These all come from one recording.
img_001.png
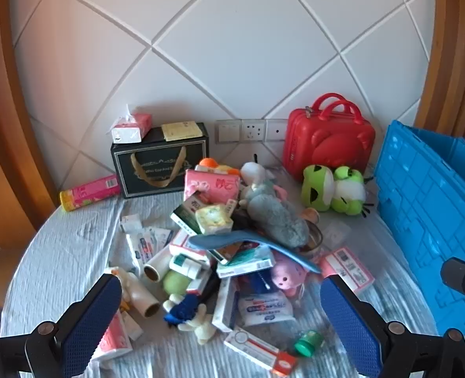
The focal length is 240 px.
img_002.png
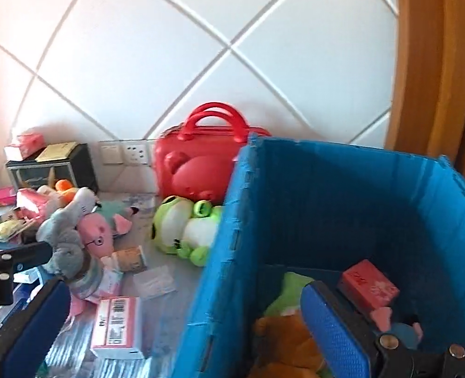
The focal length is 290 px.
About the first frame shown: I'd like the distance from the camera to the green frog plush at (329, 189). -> Approximately 668 millimeters.
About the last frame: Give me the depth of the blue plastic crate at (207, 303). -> Approximately 215 millimeters.
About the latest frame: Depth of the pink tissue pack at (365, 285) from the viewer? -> Approximately 519 millimeters.
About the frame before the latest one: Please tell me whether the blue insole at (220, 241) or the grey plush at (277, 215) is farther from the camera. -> The grey plush.
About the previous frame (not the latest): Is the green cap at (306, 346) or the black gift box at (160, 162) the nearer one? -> The green cap.
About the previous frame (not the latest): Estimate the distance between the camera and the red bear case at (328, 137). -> Approximately 686 millimeters.
